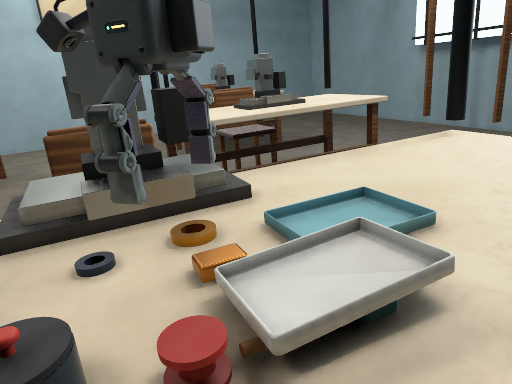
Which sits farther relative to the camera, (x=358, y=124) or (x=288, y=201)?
(x=358, y=124)

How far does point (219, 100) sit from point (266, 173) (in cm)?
290.9

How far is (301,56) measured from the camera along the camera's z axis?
846.9 cm

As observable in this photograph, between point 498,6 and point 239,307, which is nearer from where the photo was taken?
point 239,307

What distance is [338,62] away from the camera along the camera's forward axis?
7769 millimetres

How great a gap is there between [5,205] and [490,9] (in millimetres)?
5965

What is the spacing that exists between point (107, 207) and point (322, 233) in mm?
457

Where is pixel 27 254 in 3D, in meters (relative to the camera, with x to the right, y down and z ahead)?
(-0.435, 0.119, 0.718)

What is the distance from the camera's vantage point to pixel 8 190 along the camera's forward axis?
417.7 centimetres

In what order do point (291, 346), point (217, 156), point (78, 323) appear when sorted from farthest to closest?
point (217, 156), point (78, 323), point (291, 346)

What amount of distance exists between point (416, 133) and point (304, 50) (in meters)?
4.078

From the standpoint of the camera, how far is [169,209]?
84.3cm

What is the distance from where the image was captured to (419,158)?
1.151 m

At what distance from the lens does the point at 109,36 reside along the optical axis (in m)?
0.260

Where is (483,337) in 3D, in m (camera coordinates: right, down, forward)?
(0.249, 0.159, 0.413)

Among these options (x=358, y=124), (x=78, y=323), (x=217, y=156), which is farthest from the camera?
(x=358, y=124)

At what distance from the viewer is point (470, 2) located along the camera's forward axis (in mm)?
1315

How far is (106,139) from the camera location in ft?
0.812

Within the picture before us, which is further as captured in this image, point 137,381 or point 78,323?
point 78,323

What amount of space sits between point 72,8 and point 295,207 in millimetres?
7064

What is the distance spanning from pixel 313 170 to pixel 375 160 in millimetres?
209

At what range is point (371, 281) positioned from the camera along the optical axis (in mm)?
473

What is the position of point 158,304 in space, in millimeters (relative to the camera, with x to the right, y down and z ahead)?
(-135, 156, 524)
